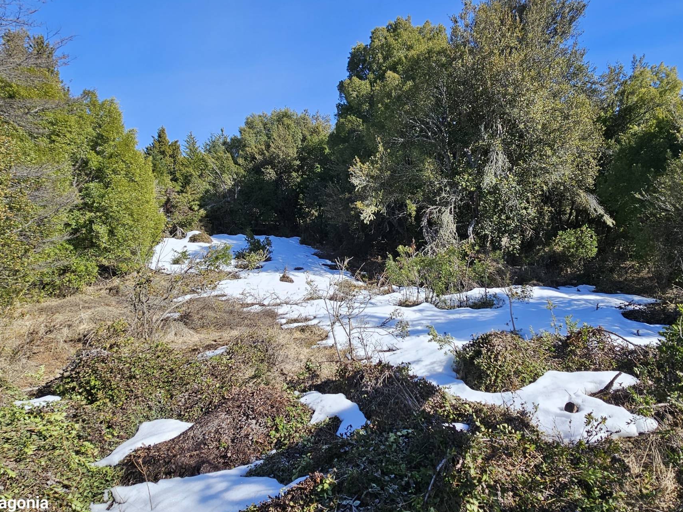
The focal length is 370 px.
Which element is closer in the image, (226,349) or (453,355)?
(453,355)

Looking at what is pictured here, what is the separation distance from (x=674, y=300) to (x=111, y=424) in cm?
786

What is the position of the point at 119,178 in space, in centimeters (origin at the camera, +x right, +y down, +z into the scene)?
(-544, -197, 1057)

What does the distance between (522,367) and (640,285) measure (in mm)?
7174

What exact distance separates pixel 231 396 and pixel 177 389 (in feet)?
2.42

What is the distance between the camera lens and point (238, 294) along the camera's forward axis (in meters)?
10.2

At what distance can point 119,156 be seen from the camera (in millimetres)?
10765

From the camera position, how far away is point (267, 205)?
2383 cm

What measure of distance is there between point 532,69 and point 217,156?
22.6 m

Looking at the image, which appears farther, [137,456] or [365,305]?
[365,305]

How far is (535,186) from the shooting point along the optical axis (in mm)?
10323

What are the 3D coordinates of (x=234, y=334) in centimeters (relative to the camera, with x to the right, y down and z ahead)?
(-176, 137, 686)

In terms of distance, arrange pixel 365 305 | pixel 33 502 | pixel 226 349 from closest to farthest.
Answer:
pixel 33 502 → pixel 226 349 → pixel 365 305

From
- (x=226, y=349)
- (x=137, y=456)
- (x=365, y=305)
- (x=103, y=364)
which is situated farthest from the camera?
(x=365, y=305)

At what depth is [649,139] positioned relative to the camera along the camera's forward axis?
9416 millimetres

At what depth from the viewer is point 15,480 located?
2792 mm

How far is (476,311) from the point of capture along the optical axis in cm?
627

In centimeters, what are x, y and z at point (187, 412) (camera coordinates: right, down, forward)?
(-153, 162, 416)

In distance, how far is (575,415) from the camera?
288cm

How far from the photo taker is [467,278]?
8.39 metres

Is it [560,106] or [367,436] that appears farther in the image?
[560,106]

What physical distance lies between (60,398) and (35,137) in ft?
24.8

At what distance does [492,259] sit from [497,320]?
12.9 ft
